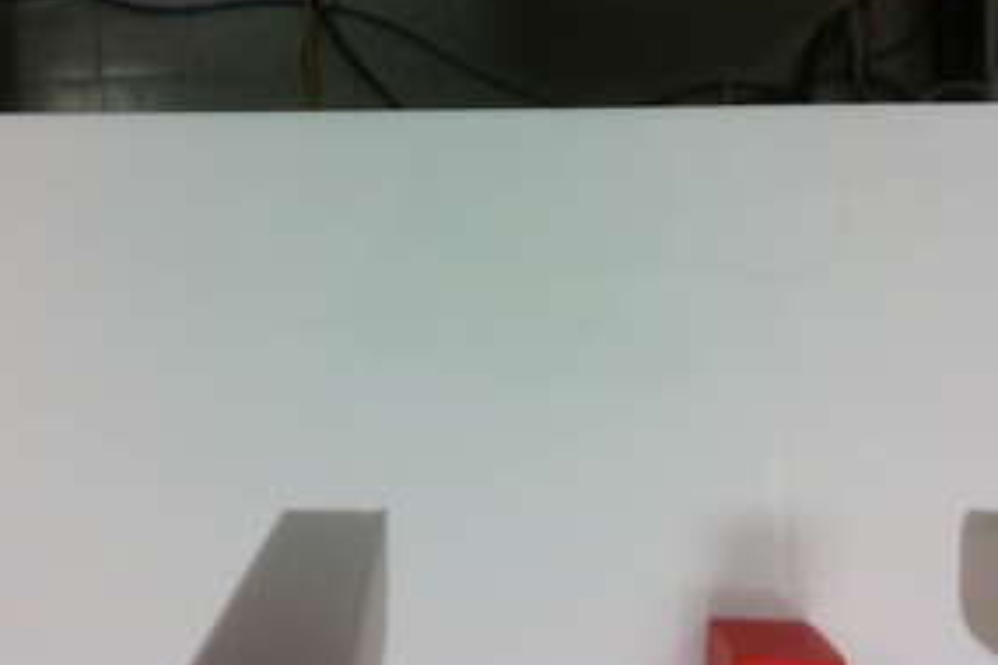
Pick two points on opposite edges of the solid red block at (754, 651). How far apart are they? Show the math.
Real size ~ 3.2 cm
Edge pixels: (709, 651), (835, 651)
Size in the image = 835 - 709 = 126 px
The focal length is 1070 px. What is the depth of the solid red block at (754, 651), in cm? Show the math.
Distance = focal length * real size / size in the image = 1070 * 3.2 / 126 = 27.2 cm
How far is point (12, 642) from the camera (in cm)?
29.7
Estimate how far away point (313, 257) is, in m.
0.300
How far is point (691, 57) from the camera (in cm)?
109.5
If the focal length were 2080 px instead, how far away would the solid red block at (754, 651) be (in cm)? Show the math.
Distance = focal length * real size / size in the image = 2080 * 3.2 / 126 = 52.8 cm
